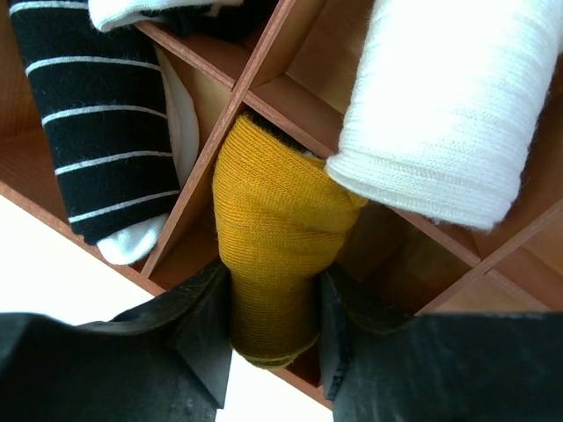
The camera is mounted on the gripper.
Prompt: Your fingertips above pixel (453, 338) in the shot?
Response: Yes

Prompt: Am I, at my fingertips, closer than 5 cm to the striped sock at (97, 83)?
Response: No

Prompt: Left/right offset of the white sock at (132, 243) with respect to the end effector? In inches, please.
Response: 2.1 in left

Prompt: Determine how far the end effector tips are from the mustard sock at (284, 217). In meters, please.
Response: 0.049 m

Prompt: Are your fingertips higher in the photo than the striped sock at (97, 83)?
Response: No

